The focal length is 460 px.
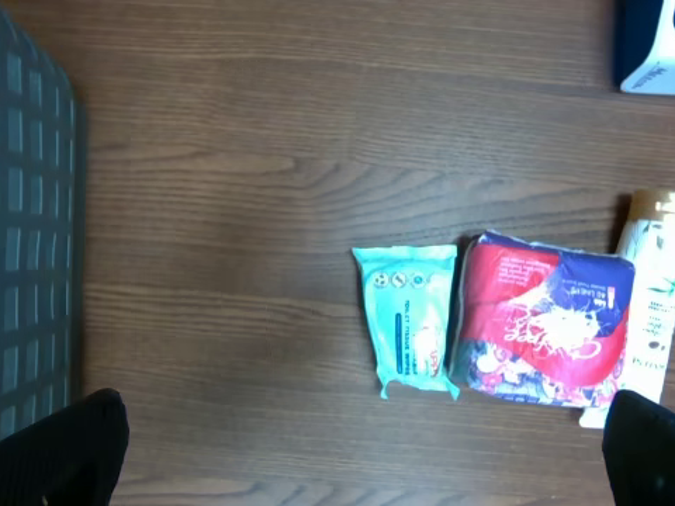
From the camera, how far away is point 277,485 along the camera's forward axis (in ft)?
1.31

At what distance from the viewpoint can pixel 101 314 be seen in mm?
402

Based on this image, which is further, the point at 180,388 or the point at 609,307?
the point at 180,388

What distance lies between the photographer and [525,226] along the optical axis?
40.3 cm

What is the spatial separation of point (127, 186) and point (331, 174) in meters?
0.18

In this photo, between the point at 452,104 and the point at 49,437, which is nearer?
the point at 49,437

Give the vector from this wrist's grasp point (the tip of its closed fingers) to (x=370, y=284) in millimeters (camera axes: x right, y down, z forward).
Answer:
(24, -8, 283)

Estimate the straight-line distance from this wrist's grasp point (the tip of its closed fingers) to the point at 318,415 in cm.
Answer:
32.5

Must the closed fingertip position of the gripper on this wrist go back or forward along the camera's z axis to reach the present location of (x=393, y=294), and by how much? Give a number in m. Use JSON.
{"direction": "forward", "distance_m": 0.278}

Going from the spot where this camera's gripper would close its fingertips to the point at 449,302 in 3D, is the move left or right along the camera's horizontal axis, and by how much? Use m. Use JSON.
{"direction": "right", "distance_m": 0.089}

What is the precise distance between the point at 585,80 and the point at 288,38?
27.2cm

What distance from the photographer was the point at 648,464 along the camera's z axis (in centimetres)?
7.4

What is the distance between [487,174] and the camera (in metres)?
0.40

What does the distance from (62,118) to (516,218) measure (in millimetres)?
375

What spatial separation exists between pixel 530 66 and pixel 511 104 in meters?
0.04

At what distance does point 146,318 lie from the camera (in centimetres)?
40.2

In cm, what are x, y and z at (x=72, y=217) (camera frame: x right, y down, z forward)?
(-20.8, -2.8, 36.6)

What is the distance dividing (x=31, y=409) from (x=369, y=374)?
247mm

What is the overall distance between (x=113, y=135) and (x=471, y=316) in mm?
340

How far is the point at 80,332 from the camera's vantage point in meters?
0.40

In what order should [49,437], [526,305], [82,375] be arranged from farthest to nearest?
[82,375]
[526,305]
[49,437]

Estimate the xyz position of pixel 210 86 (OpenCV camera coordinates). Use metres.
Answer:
(-0.111, -0.146, 0.406)

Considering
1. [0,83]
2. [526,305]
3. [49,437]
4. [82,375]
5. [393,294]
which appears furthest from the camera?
[82,375]

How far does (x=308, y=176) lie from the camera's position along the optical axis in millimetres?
404

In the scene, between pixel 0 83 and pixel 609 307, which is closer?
pixel 0 83

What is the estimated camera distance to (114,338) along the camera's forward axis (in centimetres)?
40.1

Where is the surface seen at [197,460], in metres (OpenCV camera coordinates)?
(-0.121, 0.180, 0.400)
